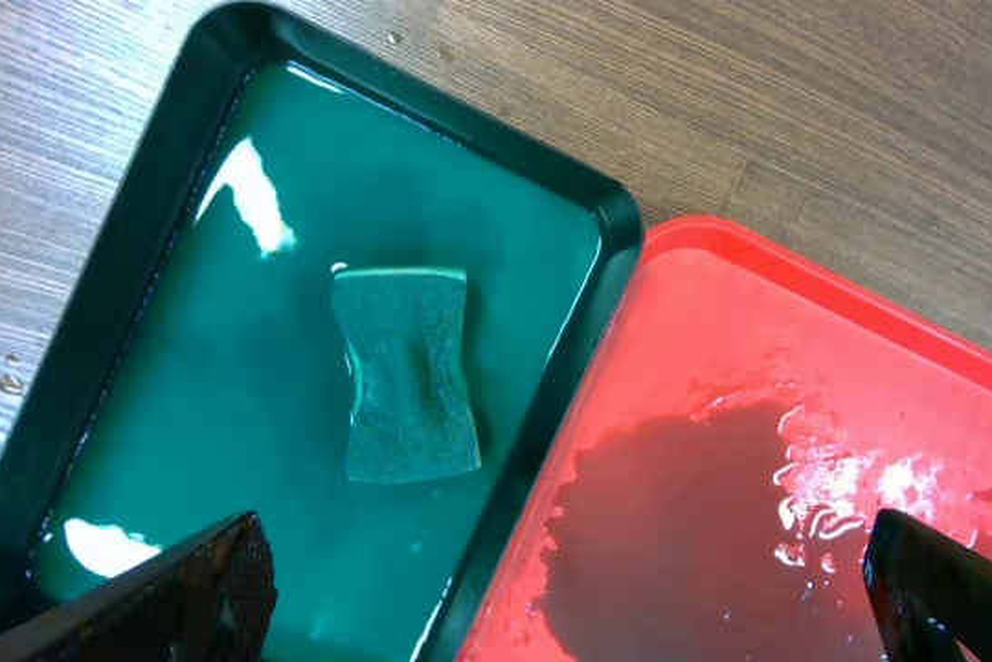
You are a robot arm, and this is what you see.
How far should I advance the hand so its fingertips are level with the dark green tray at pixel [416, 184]? Answer: 19.7 cm.
How far should I advance the hand so its fingertips are level with the green sponge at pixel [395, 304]? Answer: 15.8 cm.
Are the gripper and the green sponge aligned to within 4 cm? Yes or no? Answer: No.
distance left right from fingers to the dark green tray? Answer: Left 6.9 cm.
